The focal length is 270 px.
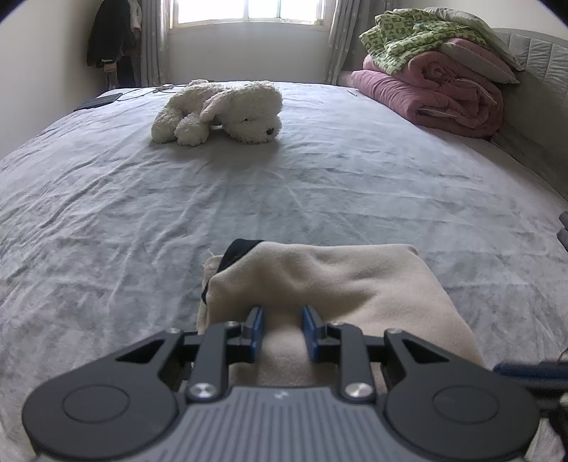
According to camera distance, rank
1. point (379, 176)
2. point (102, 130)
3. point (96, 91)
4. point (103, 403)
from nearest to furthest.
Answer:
point (103, 403), point (379, 176), point (102, 130), point (96, 91)

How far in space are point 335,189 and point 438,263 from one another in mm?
171

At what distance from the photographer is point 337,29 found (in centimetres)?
160.3

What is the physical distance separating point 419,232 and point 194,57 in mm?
2458

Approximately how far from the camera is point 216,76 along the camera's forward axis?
195.9 centimetres

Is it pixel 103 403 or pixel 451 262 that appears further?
pixel 451 262

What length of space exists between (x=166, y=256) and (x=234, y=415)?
0.212 meters

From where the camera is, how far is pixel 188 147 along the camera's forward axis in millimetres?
445

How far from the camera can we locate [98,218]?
275 mm

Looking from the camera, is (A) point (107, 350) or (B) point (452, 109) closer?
(A) point (107, 350)

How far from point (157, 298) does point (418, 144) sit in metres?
0.673

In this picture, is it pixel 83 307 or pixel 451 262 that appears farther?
pixel 451 262

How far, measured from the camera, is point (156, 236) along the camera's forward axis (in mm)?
261

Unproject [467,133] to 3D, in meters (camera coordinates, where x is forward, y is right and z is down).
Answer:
(0.779, 0.728, -0.458)

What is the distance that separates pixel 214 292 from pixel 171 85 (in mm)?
1427

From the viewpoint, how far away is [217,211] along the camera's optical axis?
11.84 inches

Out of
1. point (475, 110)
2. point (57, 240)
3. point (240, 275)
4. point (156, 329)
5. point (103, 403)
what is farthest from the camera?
point (475, 110)

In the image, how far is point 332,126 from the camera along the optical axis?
0.601m

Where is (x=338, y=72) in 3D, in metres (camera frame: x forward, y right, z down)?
(1.849, 0.490, -1.510)

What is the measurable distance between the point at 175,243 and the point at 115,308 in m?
0.092

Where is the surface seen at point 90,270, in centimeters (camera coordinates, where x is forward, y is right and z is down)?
(21.7, -19.1, 1.9)

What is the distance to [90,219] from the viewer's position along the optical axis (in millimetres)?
271

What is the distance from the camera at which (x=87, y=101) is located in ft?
3.366
